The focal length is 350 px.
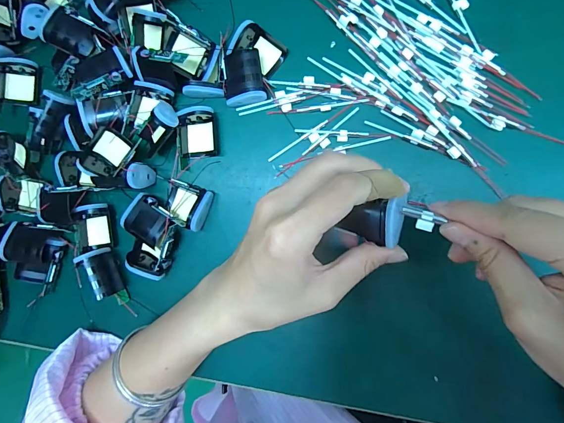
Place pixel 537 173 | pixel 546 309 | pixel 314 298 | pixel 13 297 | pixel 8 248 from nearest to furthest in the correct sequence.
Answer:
1. pixel 546 309
2. pixel 314 298
3. pixel 537 173
4. pixel 8 248
5. pixel 13 297

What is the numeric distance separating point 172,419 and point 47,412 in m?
0.092

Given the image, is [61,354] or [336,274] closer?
[336,274]

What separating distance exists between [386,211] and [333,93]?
0.448 feet

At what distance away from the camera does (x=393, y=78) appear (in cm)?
27.7

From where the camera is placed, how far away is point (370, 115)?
11.06 inches

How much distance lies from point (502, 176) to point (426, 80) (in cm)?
9.5

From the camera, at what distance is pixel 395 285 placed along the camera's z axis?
0.957ft

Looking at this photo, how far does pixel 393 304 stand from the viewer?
29.1cm

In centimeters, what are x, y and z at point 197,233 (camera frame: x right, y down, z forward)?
(-7.5, 1.9, 30.8)

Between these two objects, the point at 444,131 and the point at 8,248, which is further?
the point at 8,248

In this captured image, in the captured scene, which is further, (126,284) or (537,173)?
(126,284)

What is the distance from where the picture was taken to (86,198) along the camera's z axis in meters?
0.319

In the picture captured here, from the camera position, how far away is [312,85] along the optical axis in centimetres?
28.4

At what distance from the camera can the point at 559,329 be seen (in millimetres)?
150

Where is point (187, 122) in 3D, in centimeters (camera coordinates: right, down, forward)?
(-8.4, -8.0, 29.9)

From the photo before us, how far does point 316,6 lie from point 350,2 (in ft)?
0.095

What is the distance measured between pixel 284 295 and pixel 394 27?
0.757 ft

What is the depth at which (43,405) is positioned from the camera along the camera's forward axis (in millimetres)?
249

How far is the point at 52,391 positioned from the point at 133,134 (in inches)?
8.13

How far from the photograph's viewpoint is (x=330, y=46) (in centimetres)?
28.7

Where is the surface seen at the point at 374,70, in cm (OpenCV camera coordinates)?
(7.6, -11.7, 27.9)

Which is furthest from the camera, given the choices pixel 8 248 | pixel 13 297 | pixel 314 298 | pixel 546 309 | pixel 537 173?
pixel 13 297
